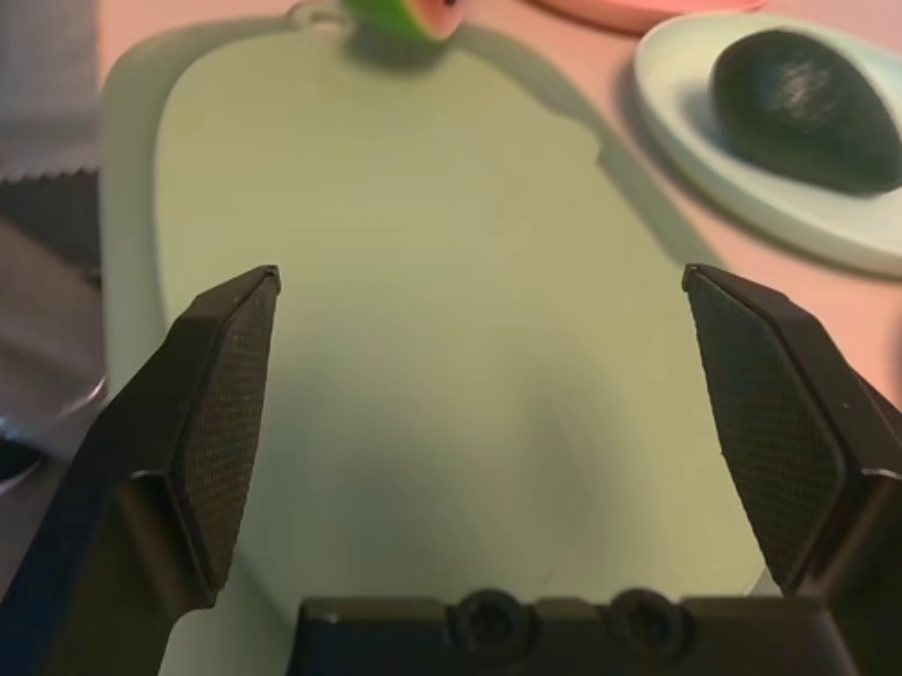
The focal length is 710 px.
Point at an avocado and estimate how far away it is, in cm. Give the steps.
Location: (803, 114)
Edges: (712, 77), (900, 140)
Size in the image = √((900 − 712)² + (140 − 77)²) = 198 px
True size ≈ 8.0 cm
Depth = focal length × true size / size in the image = 710 × 8.0 / 198 = 28.7 cm
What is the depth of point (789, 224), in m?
0.28
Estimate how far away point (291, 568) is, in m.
0.17
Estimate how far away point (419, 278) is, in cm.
25.1
